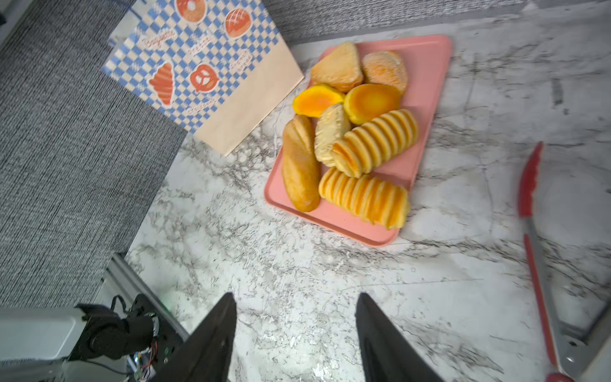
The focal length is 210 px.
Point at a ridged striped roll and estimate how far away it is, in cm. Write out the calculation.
Pixel: (374, 142)
Edge pixels: (336, 166), (413, 118)
Span in pixels = √((413 - 336)² + (166 - 118)²) = 91 px
Actual span ≈ 14.7 cm
Depth = focal length · actual span / span in pixels = 210 · 14.7 / 91 = 33.9 cm
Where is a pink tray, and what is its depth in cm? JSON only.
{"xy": [425, 52], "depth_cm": 40.2}
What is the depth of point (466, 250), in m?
0.280
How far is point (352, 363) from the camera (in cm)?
29.4
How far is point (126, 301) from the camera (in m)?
0.553
